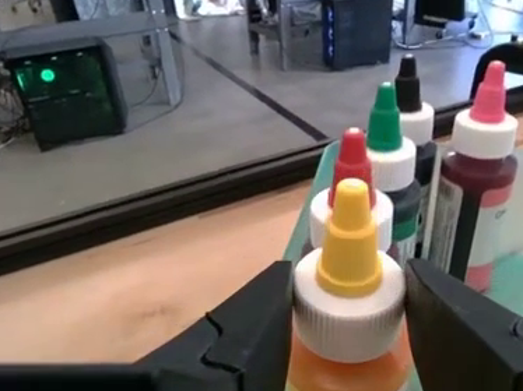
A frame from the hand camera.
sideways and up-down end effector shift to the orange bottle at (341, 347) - 3 mm left, then 9 mm down
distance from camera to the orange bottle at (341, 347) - 101 mm
